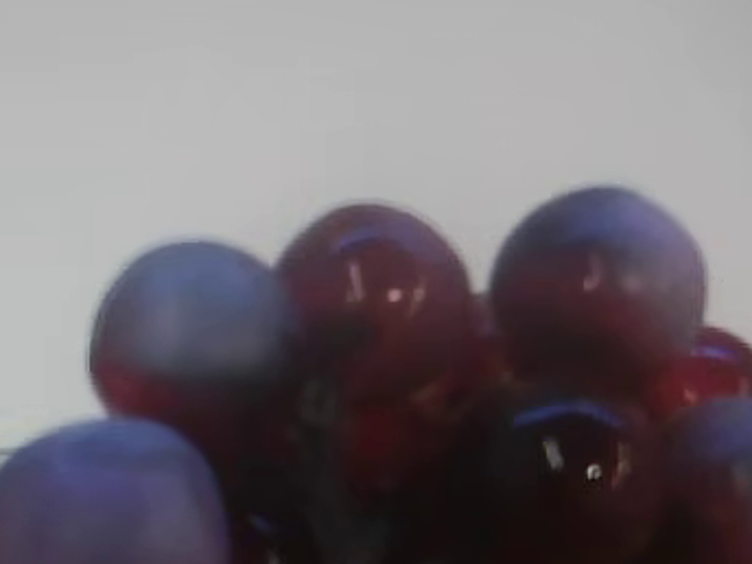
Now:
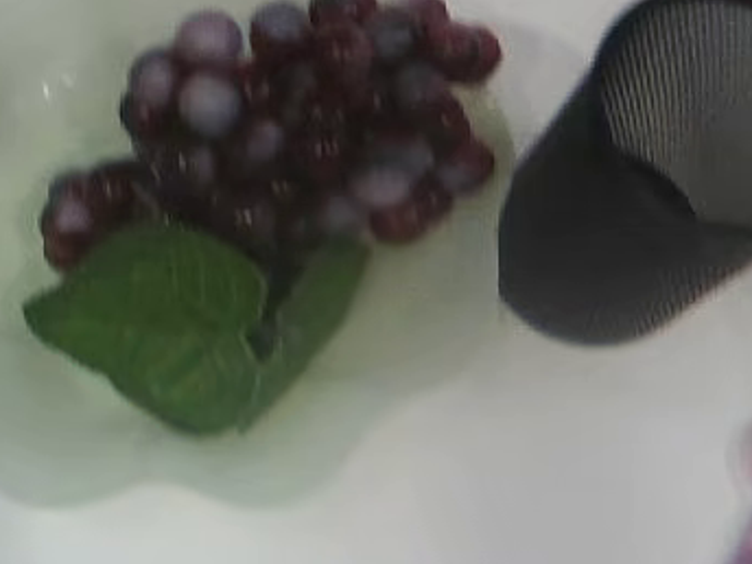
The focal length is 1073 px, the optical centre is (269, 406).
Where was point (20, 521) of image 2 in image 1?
out of view
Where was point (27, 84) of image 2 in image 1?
out of view
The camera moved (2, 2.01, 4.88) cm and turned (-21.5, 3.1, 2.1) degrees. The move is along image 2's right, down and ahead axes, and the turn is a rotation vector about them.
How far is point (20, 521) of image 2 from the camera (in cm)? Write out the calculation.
Same point in image 1: out of view, so can't triangulate
Depth ≈ 34.5 cm
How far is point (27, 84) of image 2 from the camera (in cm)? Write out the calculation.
Same point in image 1: out of view, so can't triangulate
Depth ≈ 36.8 cm
